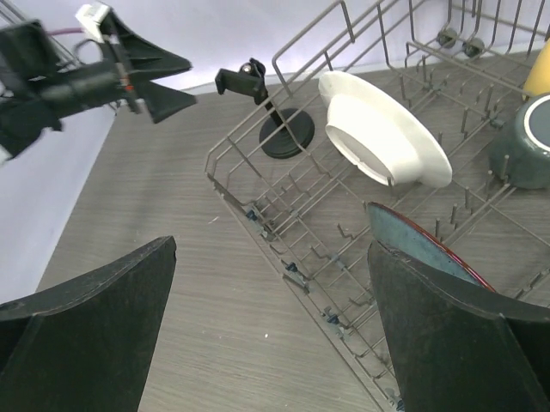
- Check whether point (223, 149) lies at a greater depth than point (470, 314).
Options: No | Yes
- Yes
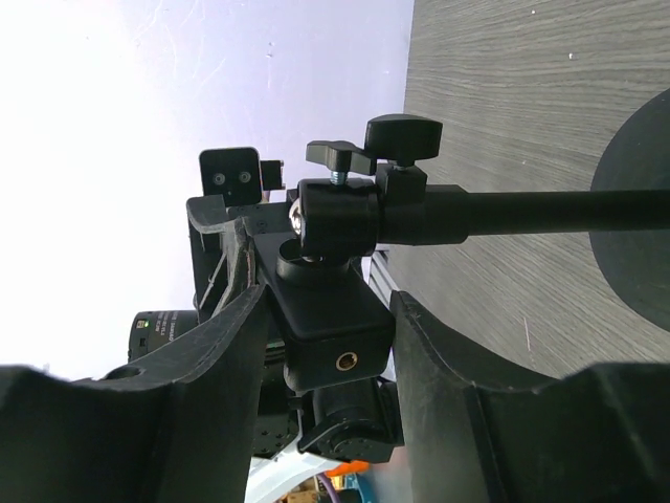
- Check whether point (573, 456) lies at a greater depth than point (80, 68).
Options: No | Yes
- No
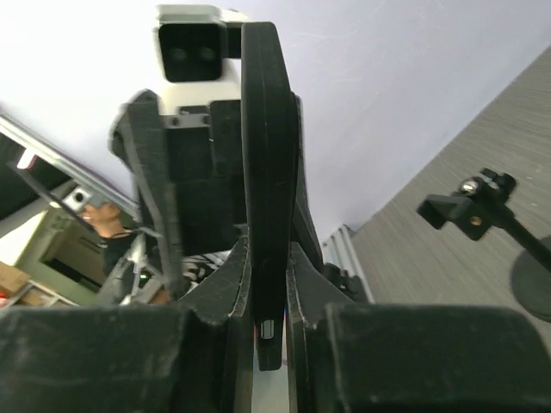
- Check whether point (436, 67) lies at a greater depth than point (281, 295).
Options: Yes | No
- Yes
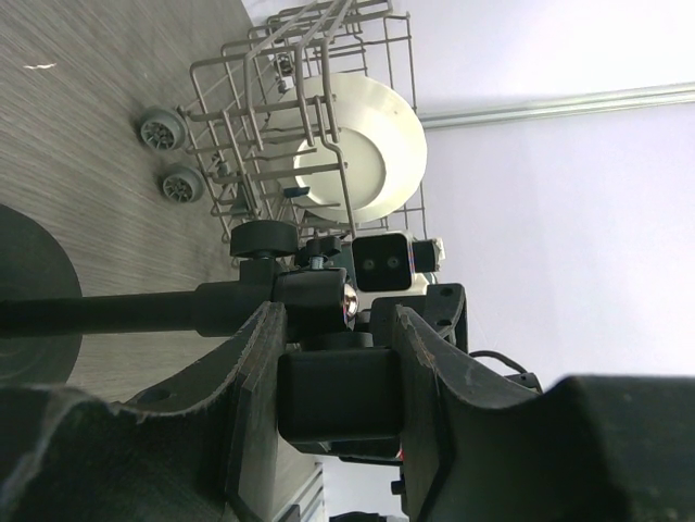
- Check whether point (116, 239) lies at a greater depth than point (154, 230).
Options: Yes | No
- No
